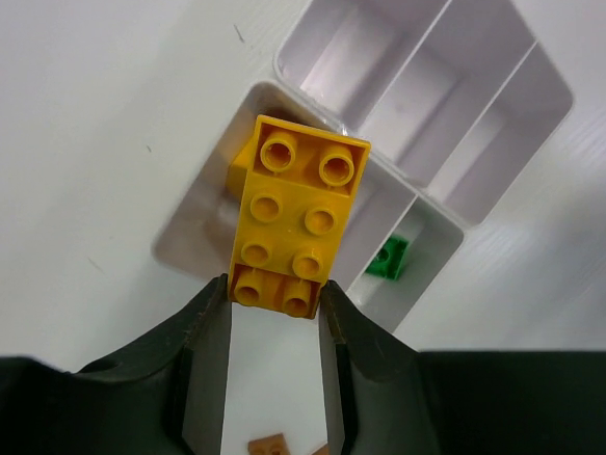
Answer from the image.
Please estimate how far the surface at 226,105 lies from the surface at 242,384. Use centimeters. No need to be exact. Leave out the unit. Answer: 23
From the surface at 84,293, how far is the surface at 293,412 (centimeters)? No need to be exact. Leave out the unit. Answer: 20
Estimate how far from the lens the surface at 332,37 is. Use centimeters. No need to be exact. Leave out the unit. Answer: 29
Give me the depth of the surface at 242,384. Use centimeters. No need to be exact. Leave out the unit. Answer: 34
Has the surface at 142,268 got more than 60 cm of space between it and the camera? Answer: No.
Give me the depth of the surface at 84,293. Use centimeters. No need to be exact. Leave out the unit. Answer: 32
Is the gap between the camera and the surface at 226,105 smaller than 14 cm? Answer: No.
